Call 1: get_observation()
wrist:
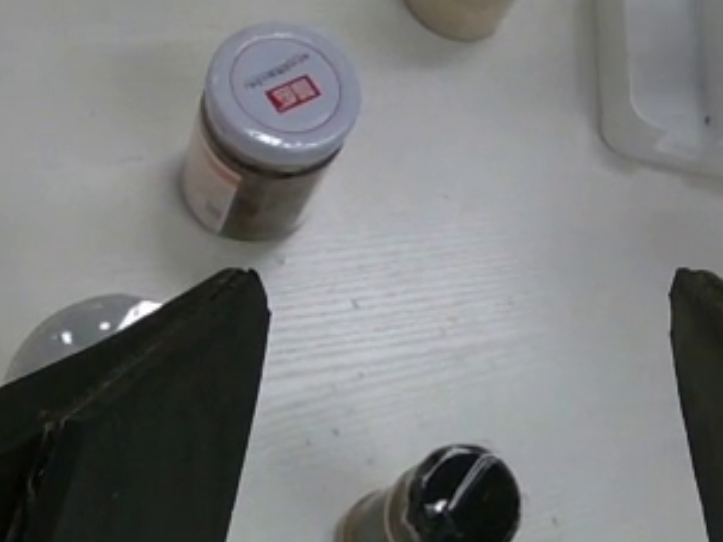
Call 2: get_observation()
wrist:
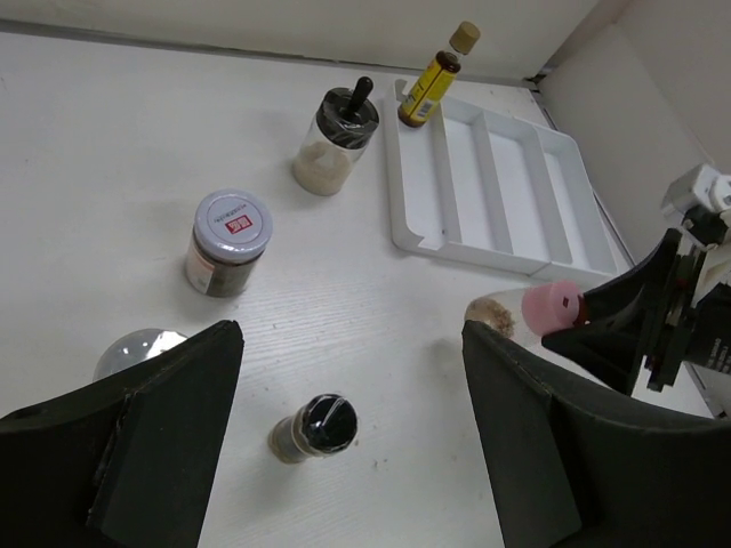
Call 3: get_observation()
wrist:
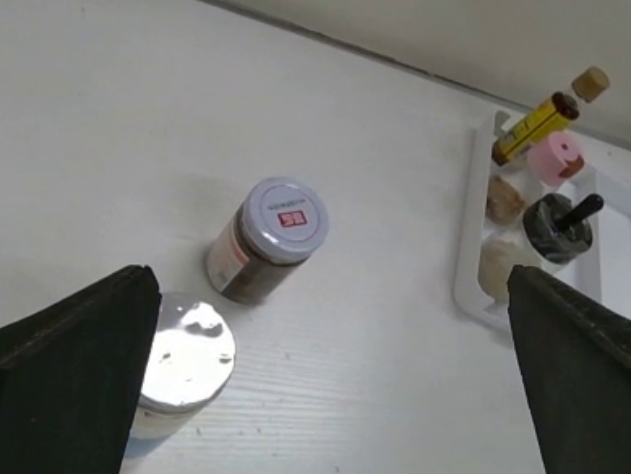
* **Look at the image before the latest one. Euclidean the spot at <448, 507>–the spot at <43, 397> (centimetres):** 35.9
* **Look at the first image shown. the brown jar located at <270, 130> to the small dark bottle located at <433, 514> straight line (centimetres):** 15.5
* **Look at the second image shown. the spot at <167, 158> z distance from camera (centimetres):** 46.1
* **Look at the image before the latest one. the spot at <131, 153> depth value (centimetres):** 44.7
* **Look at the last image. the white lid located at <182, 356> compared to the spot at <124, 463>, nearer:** white lid located at <182, 356>
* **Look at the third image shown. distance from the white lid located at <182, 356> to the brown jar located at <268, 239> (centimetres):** 13.4
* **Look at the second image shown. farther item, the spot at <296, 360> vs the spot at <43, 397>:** spot at <296, 360>
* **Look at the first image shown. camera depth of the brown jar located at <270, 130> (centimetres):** 36.5
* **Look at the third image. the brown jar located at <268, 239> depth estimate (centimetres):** 42.1
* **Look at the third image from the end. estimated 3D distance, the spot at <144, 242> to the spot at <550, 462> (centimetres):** 21.3
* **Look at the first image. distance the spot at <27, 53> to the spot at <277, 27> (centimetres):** 14.0
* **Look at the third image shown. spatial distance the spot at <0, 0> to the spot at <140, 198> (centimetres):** 20.9
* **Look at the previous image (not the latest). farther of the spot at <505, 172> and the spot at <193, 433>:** spot at <505, 172>
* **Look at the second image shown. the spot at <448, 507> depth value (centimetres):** 42.7
